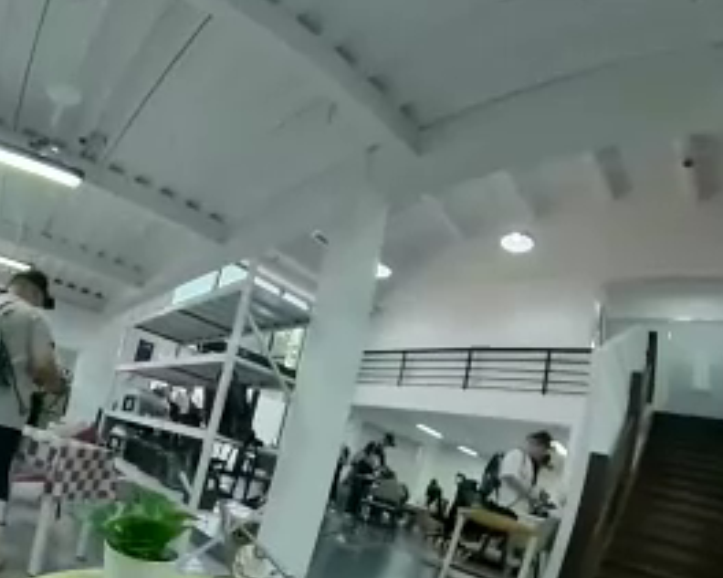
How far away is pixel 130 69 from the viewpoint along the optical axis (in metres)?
2.025

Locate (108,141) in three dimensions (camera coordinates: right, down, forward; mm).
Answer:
(-1569, -1118, 2529)

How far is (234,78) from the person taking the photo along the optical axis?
2.142m

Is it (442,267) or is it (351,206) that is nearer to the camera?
(351,206)

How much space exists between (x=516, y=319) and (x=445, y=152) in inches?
174.26

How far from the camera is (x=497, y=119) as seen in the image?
7.057 feet

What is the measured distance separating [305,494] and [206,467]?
0.533 metres

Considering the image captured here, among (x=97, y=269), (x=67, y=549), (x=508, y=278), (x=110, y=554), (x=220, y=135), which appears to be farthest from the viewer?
(x=508, y=278)

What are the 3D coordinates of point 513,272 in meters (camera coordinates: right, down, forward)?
(2.156, -0.287, 6.488)

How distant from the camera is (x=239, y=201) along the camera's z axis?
125.42 inches

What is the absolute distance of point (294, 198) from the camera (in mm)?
2962

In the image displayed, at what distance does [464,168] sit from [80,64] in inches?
79.74

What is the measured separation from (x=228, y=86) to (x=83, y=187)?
1.674 meters

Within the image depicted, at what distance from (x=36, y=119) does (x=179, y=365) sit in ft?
6.363

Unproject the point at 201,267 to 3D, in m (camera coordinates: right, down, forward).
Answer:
(-1.377, -0.248, 3.617)

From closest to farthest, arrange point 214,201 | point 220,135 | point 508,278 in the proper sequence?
1. point 220,135
2. point 214,201
3. point 508,278

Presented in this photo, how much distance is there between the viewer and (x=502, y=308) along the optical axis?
634.3cm

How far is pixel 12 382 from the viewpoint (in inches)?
52.77

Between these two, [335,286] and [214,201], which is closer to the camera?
[335,286]

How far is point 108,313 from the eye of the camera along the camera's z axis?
14.258 feet

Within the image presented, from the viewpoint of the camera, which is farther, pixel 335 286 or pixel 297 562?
pixel 335 286

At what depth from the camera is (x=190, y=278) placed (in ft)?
12.477

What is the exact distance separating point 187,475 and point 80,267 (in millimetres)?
3172
